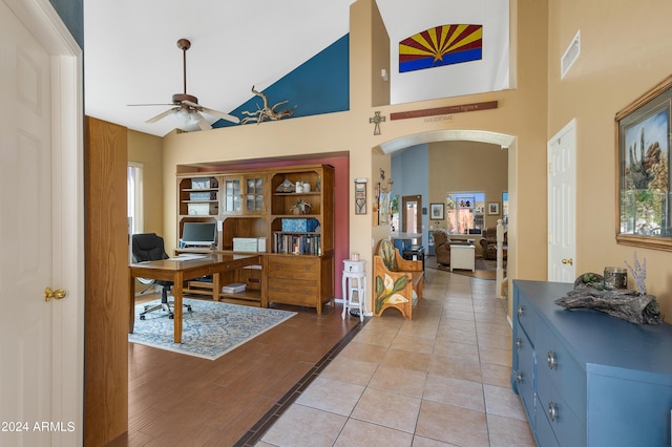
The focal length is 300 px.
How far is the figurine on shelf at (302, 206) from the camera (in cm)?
484.0
